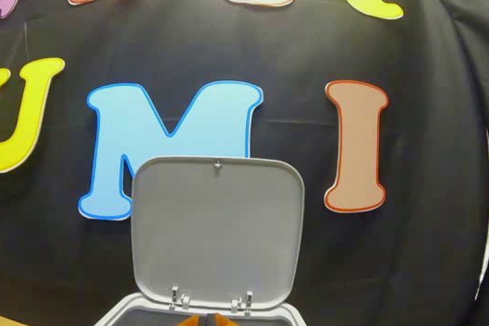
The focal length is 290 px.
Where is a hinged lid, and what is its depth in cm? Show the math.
Position in the image: (216, 204)
Endpoints: (130, 228), (301, 236)
Size in pixels = sqrt((301 - 130)**2 + (236 - 228)**2) = 171 px
Real size ~ 18.3 cm
Depth = focal length * real size / size in pixels = 290 * 18.3 / 171 = 31.0 cm
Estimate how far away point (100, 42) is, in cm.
51.8
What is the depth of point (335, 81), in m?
0.491
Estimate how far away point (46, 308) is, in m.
0.543
